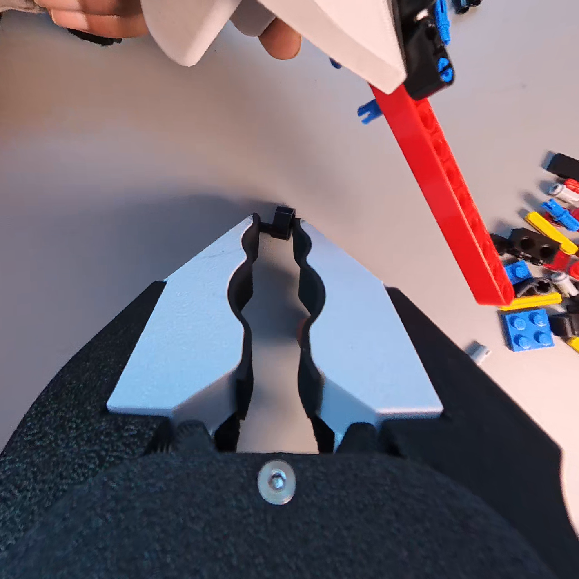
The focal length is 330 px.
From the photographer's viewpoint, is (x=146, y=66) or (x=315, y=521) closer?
(x=315, y=521)

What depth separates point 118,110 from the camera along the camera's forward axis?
0.513ft

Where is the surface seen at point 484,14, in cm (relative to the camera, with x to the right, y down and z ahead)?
(8.8, -12.6, 13.7)

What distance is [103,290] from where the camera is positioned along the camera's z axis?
6.54 inches

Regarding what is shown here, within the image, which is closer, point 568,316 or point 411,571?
point 411,571

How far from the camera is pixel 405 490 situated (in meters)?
0.05

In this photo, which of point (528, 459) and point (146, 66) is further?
point (146, 66)

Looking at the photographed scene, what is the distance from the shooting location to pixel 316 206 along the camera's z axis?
152mm

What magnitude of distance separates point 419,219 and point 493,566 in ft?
0.41

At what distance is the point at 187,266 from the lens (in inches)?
3.99

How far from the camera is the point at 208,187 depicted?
0.512ft

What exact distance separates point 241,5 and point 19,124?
0.471 ft

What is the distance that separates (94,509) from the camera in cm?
5.0

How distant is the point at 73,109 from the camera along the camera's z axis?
15.8cm

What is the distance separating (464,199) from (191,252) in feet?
0.39

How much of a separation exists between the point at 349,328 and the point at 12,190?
0.19 metres

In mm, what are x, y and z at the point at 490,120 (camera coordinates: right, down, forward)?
(90, -77, 141)

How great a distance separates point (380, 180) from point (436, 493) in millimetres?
127

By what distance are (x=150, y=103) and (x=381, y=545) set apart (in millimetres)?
187

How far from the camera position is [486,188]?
14.5 centimetres

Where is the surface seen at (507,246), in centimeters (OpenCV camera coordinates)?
(9.3, -2.0, 14.3)
